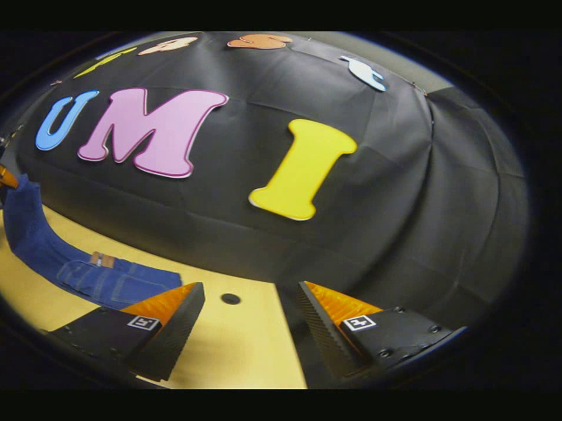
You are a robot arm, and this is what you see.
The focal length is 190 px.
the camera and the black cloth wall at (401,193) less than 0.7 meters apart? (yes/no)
Yes.
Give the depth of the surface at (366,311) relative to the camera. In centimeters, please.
Approximately 8.7 centimeters.
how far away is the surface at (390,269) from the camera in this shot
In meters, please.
Approximately 0.477 meters.
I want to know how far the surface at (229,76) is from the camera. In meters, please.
Approximately 0.350 meters.
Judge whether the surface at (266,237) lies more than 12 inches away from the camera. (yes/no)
Yes.
